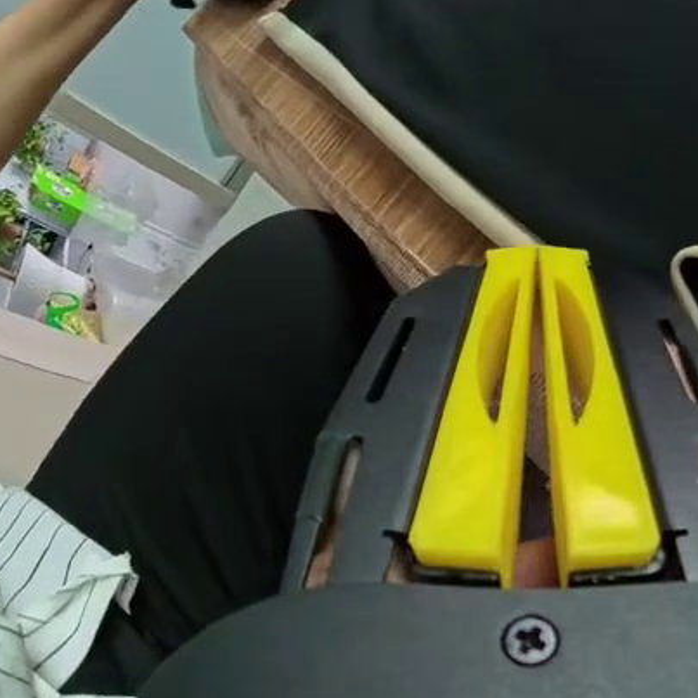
Prompt: Point (286, 123) is how far from the camera?
Response: 432 millimeters

Prompt: Checking: how far is point (413, 187) from point (224, 6)?
Response: 724 millimeters

Prompt: How far back from the lens is point (392, 106)?
Response: 324 millimeters

Prompt: Quick one: point (328, 6) nearer the lens than point (413, 187)?
Response: no

Prompt: Need depth of point (394, 213) from the camera.
Response: 302 millimeters

Prompt: which one closer to camera, point (407, 103) or point (224, 6)?
Response: point (407, 103)

